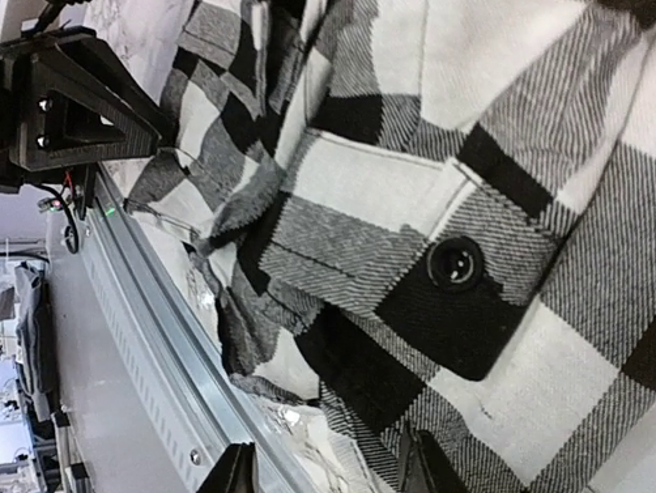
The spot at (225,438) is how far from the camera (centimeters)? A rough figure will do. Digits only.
22
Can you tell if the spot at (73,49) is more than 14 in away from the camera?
No.
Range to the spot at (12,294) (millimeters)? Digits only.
1102
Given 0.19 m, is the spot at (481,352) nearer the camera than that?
Yes.
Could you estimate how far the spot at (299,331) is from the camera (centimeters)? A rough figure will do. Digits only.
13
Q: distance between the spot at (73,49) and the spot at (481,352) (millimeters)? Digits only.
245
